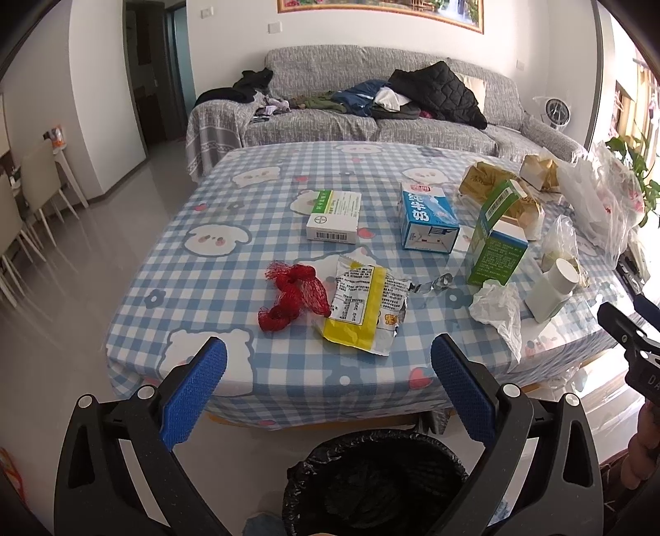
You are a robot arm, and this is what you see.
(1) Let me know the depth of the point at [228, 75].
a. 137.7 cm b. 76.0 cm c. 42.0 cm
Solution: a
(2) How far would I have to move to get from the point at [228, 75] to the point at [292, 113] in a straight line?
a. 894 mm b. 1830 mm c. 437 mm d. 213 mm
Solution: a
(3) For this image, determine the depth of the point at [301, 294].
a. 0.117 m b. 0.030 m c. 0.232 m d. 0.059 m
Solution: c
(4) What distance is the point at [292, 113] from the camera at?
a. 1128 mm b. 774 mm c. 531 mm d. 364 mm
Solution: a
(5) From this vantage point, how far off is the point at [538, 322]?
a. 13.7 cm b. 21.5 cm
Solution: b
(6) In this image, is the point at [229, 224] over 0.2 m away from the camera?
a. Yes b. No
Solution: a
